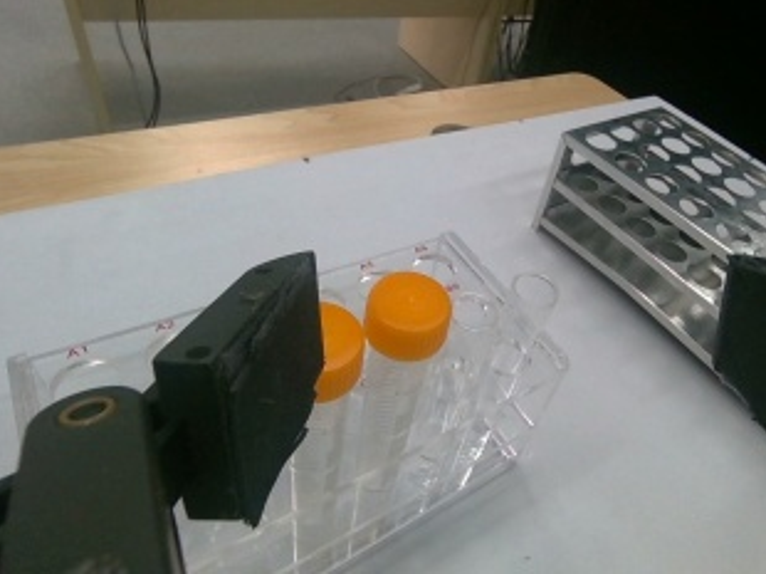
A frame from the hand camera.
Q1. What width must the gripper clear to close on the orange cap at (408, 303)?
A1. around 20 millimetres

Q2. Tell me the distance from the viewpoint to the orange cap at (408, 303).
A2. around 130 millimetres

